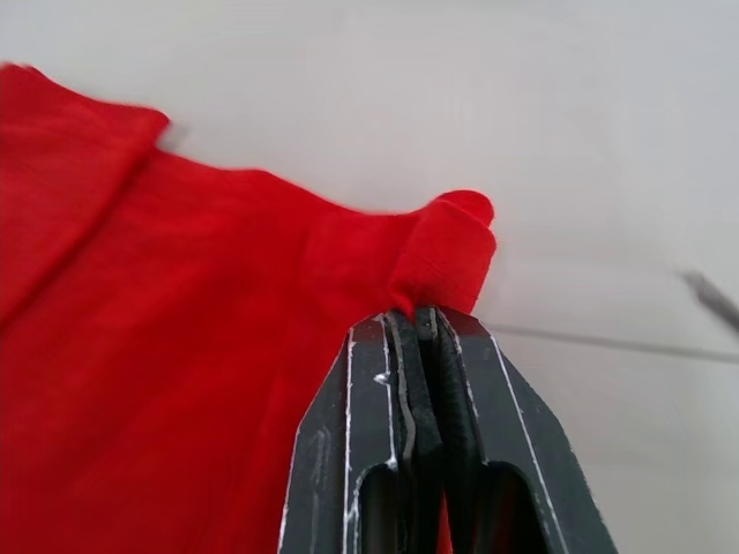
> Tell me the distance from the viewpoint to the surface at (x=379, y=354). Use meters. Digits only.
0.08
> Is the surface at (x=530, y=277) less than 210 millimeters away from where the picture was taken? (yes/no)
yes
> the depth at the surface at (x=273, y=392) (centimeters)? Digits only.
10
